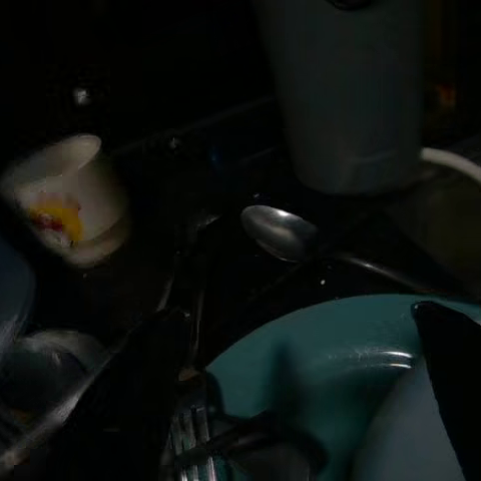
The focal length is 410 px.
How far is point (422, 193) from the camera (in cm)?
35.0
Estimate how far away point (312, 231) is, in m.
0.30
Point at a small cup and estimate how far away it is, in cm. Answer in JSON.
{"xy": [65, 200], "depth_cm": 30.4}
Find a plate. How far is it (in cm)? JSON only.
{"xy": [331, 362], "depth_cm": 21.6}
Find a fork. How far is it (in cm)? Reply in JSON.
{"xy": [191, 436], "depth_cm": 18.2}
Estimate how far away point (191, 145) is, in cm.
41.3
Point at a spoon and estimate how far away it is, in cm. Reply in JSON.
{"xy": [281, 233], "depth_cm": 29.5}
